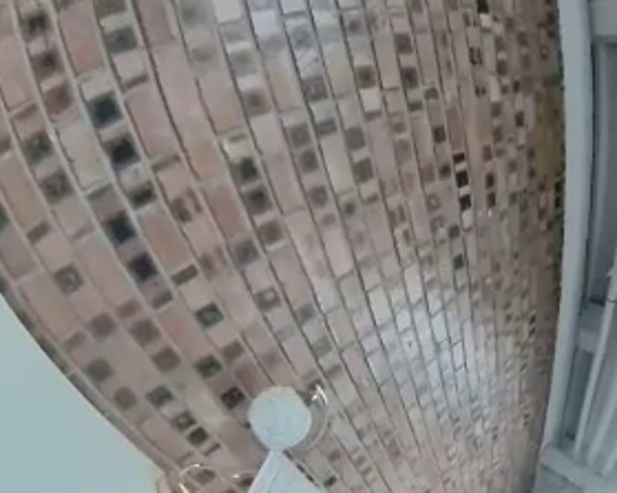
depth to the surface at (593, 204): 1.48 meters
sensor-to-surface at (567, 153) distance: 1.06 meters
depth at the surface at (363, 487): 0.97 meters
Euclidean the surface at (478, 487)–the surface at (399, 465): 0.92 meters
